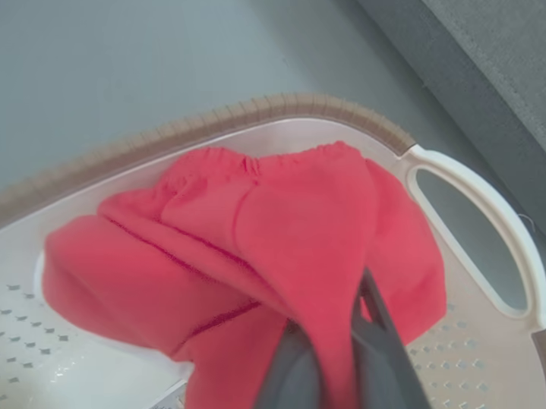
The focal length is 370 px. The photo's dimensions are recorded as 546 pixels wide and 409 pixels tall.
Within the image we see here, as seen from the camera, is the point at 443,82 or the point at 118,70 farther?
the point at 118,70

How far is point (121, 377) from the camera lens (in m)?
0.268

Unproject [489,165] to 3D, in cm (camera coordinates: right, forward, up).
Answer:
(18.3, 28.7, 3.5)

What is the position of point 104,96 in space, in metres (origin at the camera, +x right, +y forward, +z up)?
(-0.141, 0.359, 0.091)

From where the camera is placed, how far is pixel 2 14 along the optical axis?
1.209 feet

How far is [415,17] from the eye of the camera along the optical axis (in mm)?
273

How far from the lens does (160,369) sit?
0.890 feet

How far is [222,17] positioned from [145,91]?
0.120 metres

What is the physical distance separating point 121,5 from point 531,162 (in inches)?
15.48

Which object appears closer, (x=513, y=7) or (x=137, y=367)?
(x=513, y=7)

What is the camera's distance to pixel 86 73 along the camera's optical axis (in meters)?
0.364

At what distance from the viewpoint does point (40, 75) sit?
35.5 centimetres

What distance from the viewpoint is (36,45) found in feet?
1.196

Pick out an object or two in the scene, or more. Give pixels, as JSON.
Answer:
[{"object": "red clothing", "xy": [286, 237]}]

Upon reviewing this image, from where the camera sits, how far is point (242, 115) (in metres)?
0.194

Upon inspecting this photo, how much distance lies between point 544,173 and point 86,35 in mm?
403

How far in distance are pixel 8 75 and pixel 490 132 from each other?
390 mm

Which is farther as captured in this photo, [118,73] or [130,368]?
[118,73]
